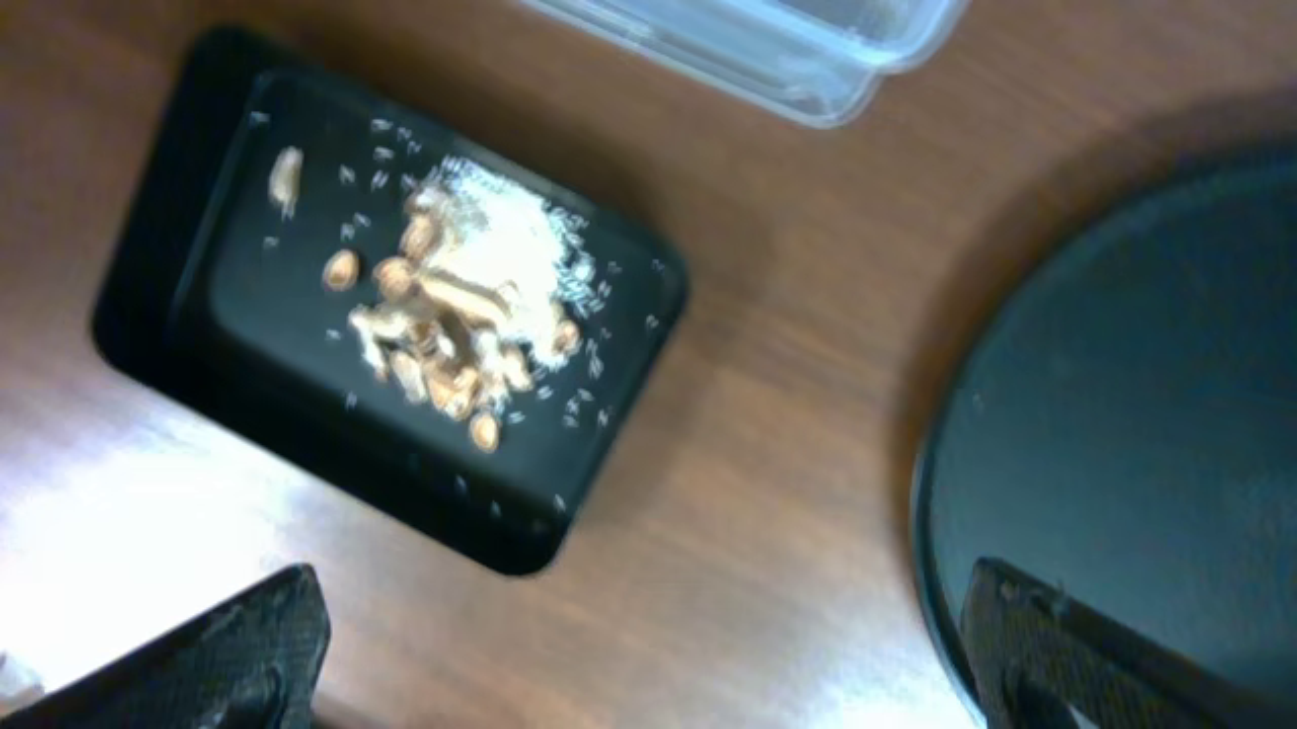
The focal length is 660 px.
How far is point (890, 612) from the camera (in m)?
0.360
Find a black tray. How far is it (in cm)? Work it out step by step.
Position in the image: (223, 331)
Edge pixels: (145, 178), (619, 425)
Size in the image = sqrt((619 - 145)**2 + (425 - 178)**2) = 534 px
Real size ~ 27.4 cm
Distance = focal length * real size / size in the image = 660 * 27.4 / 534 = 33.9 cm
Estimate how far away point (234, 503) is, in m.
0.386
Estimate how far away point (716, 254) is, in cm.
34.3
